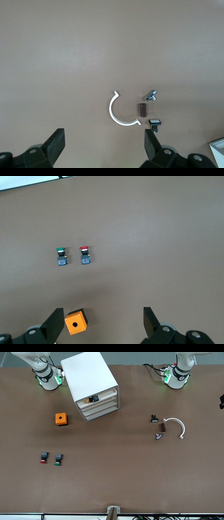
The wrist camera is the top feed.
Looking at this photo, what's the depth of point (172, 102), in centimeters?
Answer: 63.9 cm
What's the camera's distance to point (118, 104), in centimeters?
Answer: 65.1 cm
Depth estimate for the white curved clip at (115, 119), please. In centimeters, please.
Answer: 64.5 cm
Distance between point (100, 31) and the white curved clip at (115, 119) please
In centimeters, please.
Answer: 41.2 cm
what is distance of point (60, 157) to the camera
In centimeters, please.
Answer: 70.1 cm
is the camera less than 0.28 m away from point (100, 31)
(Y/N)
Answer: N
